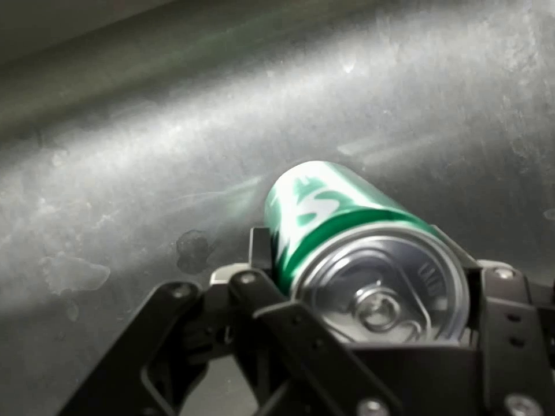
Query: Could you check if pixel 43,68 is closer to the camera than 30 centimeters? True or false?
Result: true
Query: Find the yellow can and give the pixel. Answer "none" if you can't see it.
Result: none
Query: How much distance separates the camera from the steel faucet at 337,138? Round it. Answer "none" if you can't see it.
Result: none
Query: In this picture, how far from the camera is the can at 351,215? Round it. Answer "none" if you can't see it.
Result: 14 centimeters
